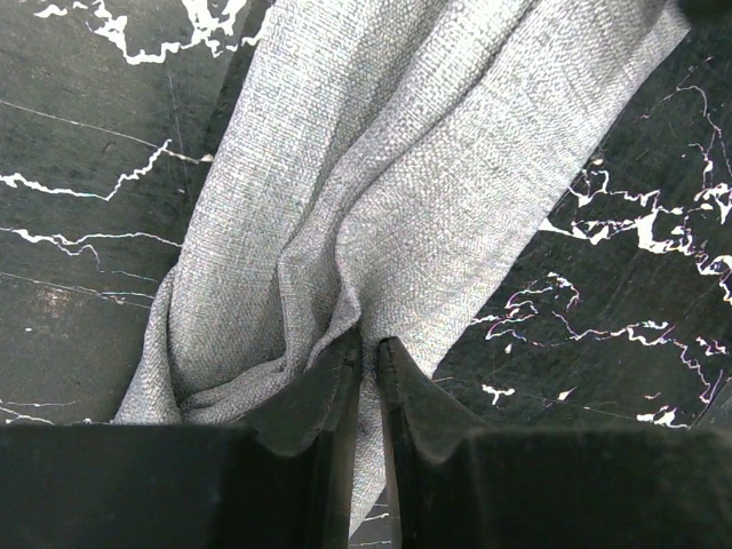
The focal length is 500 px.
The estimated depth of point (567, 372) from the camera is 0.197 meters.
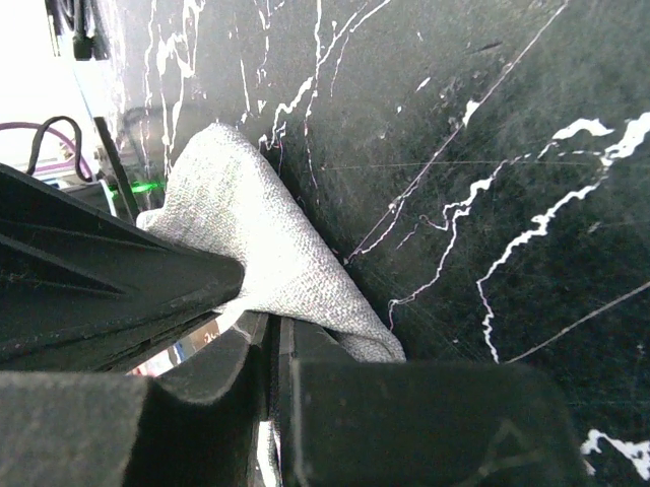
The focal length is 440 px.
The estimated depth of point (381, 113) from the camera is 0.101 meters.
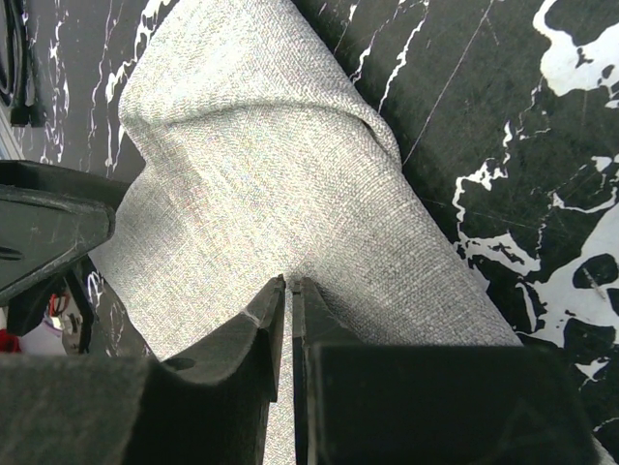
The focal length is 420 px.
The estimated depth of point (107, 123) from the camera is 0.271 meters.
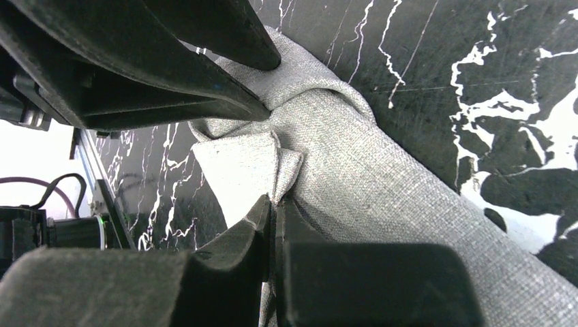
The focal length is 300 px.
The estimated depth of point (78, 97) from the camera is 0.095 meters.
